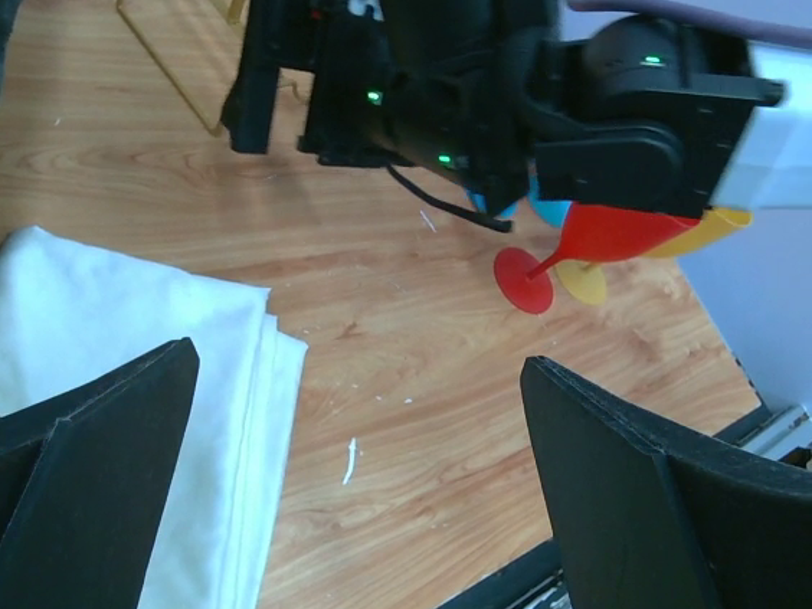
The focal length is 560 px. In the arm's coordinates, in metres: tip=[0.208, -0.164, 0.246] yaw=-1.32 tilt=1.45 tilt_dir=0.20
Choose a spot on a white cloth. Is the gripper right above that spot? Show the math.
White cloth: at (68, 310)
Spot straight below the gripper: (191, 508)
Offset right in the image ≈ -0.094 m
Offset up in the image ≈ 0.106 m
Image right, in the arm's axes = (cos(yaw), sin(yaw)) = (cos(-1.32), sin(-1.32)) = (0.248, -0.969)
Image up, in the arm's axes = (-sin(yaw), cos(yaw)) = (0.969, 0.248)
Move = offset right · image right + offset up · image up = -0.094 · (0.248, -0.969) + 0.106 · (0.969, 0.248) = (0.079, 0.117) m
New position = tip + move = (0.208, -0.164) + (0.079, 0.117) = (0.287, -0.047) m
Distance to move = √(0.079² + 0.117²) = 0.141 m
Lined up (within 0.02 m)? 0.141 ≥ 0.02, so no
